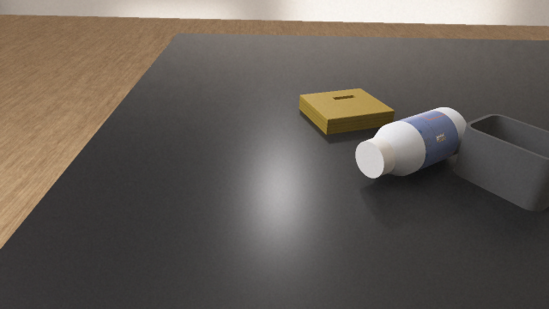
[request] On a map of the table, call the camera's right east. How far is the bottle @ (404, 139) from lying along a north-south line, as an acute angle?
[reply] ~55 degrees
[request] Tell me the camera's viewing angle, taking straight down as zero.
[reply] ~61 degrees
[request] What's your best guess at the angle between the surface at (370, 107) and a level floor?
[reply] ~0 degrees
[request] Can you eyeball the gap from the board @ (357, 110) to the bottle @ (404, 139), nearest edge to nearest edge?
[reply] ~45mm
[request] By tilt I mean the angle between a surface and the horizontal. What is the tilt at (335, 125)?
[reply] ~90 degrees
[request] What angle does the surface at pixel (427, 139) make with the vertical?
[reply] ~38 degrees
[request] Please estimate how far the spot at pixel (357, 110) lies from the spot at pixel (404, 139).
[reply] ~111mm
